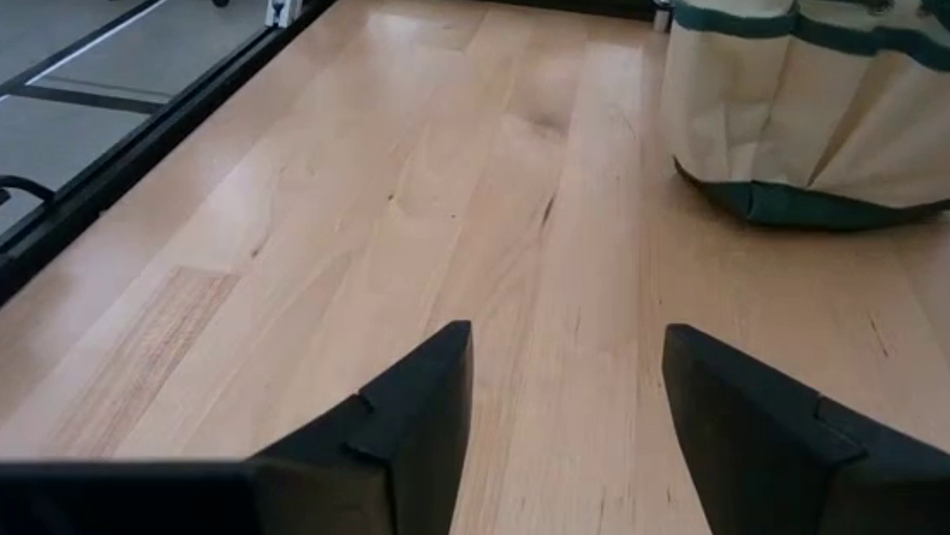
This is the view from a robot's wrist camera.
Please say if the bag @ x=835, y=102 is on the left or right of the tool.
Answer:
right
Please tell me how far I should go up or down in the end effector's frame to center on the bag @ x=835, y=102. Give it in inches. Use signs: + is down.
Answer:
-1.2
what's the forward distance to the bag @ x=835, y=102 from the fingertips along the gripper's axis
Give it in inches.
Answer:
6.6
